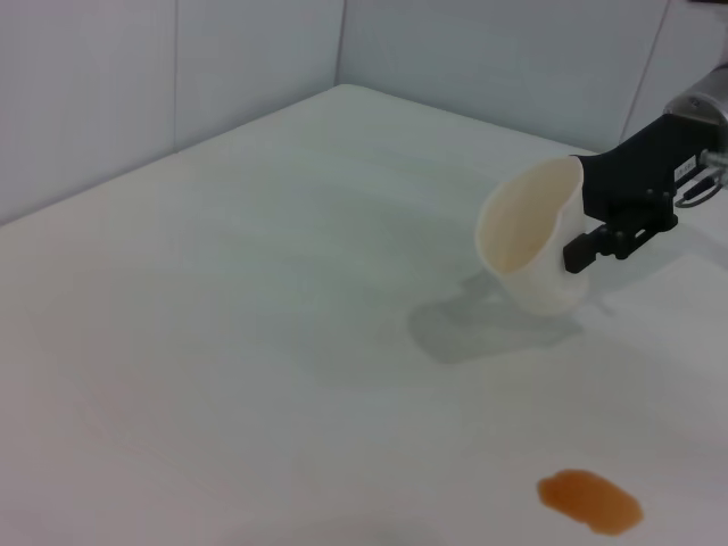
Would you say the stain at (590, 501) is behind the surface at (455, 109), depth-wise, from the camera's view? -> no
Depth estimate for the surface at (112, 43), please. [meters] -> 0.548 m
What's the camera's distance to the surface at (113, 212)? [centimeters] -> 53.4 cm
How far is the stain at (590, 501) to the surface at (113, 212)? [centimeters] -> 38.9 cm
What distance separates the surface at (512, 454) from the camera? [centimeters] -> 37.9 cm
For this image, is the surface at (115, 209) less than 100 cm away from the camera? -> yes
